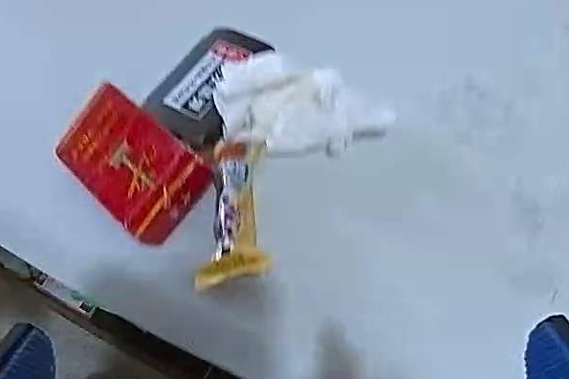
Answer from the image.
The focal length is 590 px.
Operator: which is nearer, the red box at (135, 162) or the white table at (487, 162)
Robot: The red box
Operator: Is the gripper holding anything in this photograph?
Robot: No, the visible blue gripper tips at the lower corners are apart and do not appear to be holding anything.
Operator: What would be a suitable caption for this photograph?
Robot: A red box, a dark labelled container, a crumpled white item and a yellow wrapper lie together on a pale surface.
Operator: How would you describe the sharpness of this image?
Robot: The image is somewhat blurry, and the printed text is difficult to read.
